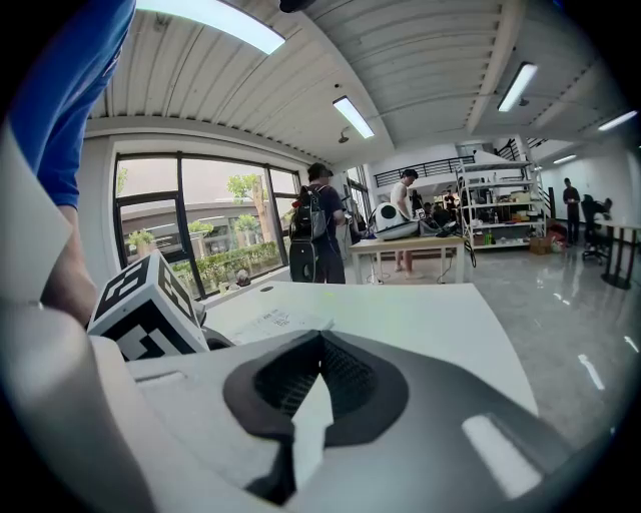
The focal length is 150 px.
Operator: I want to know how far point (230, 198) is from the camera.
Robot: About 2.22 m
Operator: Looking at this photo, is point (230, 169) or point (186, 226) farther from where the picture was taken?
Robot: Point (230, 169)
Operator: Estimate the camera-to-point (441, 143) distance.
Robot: About 2.41 m
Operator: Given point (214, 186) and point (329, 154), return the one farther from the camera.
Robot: Point (329, 154)
